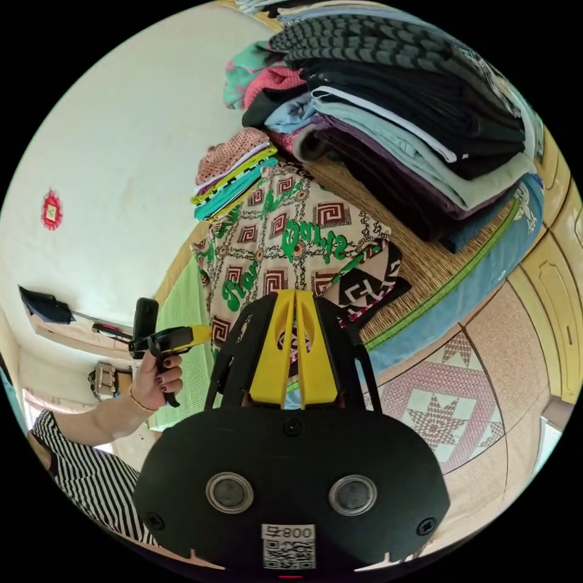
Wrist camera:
Range to the surface at (172, 410) in inches? Round it.
=> 24
So how far away from us is the surface at (245, 146) in this picture in inches? Round it.
=> 15
Straight-line distance, the surface at (172, 410) to the surface at (229, 158) in inches? Round it.
=> 43
So how far away from us is the surface at (179, 242) in this picture in inches? Round it.
=> 37
